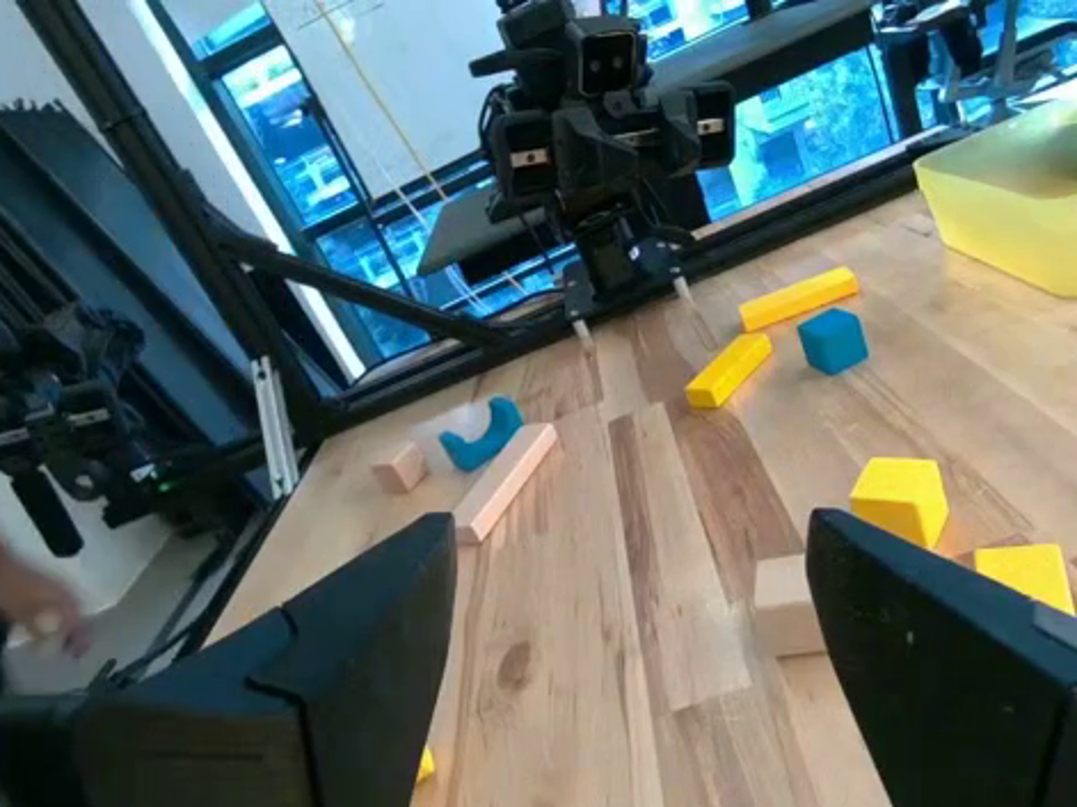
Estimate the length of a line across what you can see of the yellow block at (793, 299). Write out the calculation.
Actual size ~ 8.8 cm
Edges: (744, 318), (853, 278)
Apparent size = sqrt((853 - 744)**2 + (318 - 278)**2) = 116 px
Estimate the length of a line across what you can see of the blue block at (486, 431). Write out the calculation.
Actual size ~ 6.4 cm
Edges: (451, 456), (517, 411)
Apparent size = sqrt((517 - 451)**2 + (456 - 411)**2) = 80 px
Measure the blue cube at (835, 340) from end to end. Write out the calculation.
Actual size ~ 3.8 cm
Edges: (806, 355), (861, 327)
Apparent size = sqrt((861 - 806)**2 + (355 - 327)**2) = 62 px
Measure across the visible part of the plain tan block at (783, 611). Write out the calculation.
Actual size ~ 3.9 cm
Edges: (771, 558), (793, 654)
Apparent size = sqrt((793 - 771)**2 + (654 - 558)**2) = 98 px
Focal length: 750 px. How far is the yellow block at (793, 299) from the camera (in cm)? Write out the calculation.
Depth = focal length * actual size / apparent size = 750 * 8.8 / 116 = 56.9 cm
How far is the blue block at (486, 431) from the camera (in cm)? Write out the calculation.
Depth = focal length * actual size / apparent size = 750 * 6.4 / 80 = 60.0 cm
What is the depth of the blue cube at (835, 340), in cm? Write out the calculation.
Depth = focal length * actual size / apparent size = 750 * 3.8 / 62 = 46.0 cm
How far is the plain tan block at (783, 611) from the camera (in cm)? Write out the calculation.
Depth = focal length * actual size / apparent size = 750 * 3.9 / 98 = 29.8 cm
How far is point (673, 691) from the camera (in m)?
0.314
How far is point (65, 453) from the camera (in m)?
0.794
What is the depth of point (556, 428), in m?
0.589
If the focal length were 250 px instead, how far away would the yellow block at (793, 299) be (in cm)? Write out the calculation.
Depth = focal length * actual size / apparent size = 250 * 8.8 / 116 = 19.0 cm
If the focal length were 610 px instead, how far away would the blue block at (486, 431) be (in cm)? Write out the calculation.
Depth = focal length * actual size / apparent size = 610 * 6.4 / 80 = 48.8 cm
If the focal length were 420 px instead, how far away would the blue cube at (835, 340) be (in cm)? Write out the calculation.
Depth = focal length * actual size / apparent size = 420 * 3.8 / 62 = 25.7 cm
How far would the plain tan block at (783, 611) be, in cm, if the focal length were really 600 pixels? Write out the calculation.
Depth = focal length * actual size / apparent size = 600 * 3.9 / 98 = 23.9 cm
